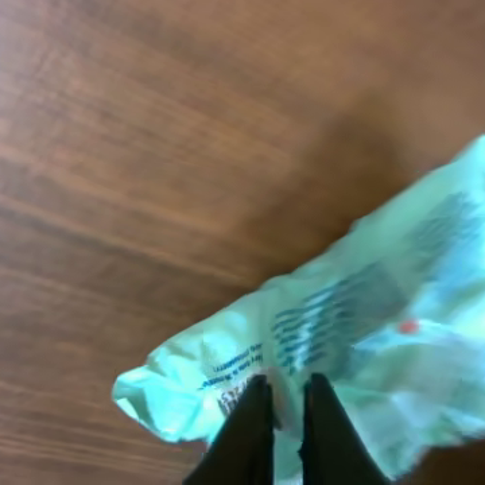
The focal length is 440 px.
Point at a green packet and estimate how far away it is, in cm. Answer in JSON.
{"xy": [422, 314], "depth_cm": 10.3}
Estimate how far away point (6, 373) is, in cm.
11.6
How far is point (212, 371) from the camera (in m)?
0.108
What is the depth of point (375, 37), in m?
0.131
